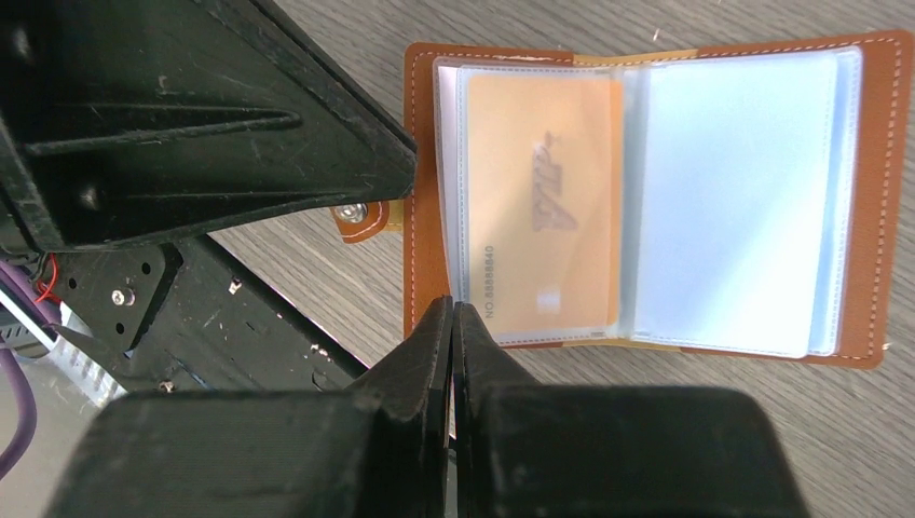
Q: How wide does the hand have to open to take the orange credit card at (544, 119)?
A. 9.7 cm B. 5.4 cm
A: B. 5.4 cm
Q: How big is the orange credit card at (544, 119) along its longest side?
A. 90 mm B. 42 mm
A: A. 90 mm
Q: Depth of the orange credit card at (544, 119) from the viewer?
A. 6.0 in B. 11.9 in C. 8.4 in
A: A. 6.0 in
